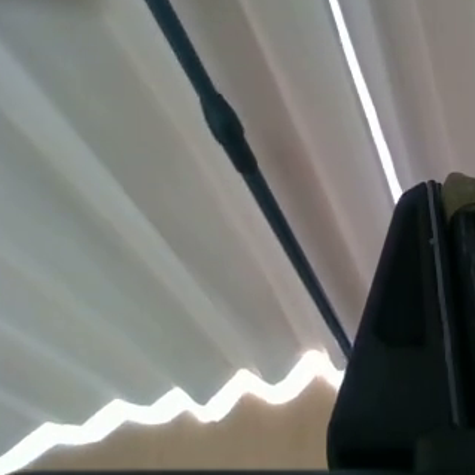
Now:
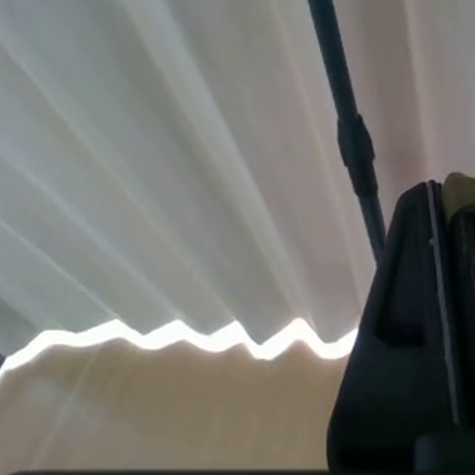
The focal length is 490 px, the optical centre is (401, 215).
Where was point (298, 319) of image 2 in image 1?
[239, 370]
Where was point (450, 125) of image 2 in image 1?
[320, 114]
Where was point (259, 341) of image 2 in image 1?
[203, 402]
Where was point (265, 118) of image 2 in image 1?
[144, 149]
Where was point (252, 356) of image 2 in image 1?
[200, 421]
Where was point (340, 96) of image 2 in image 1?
[193, 76]
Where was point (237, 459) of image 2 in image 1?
out of view
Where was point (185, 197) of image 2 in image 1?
[83, 258]
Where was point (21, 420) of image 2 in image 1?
out of view
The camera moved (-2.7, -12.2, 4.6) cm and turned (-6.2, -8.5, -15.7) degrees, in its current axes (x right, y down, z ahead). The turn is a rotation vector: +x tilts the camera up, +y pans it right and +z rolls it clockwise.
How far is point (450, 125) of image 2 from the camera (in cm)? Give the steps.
Same point in image 1: (320, 114)
Lens distortion: small
With the camera's turn undone = (320, 114) rotated by (6.2, 8.5, 15.7) degrees = (429, 50)
Disparity in y = 50 - 125 = -75 px
Pixels from centre = 50 - 215 = -165 px
Depth = (focal length × move down - pixels from centre × move ahead) / disparity = (490 × (-12.2) - (-165) × 4.6) / (-75) = (-5978 - (-759)) / (-75) = -5219 / (-75) = 69.6 cm
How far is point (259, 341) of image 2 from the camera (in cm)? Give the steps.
Same point in image 1: (203, 402)
Lens distortion: small
With the camera's turn undone = (203, 402) rotated by (6.2, 8.5, 15.7) degrees = (255, 291)
Disparity in y = 291 - 341 = -50 px
Pixels from centre = 291 - 215 = 76 px
Depth = (focal length × move down - pixels from centre × move ahead) / disparity = (490 × (-12.2) - 76 × 4.6) / (-50) = (-5978 - 349.6) / (-50) = -6327.6 / (-50) = 126.6 cm
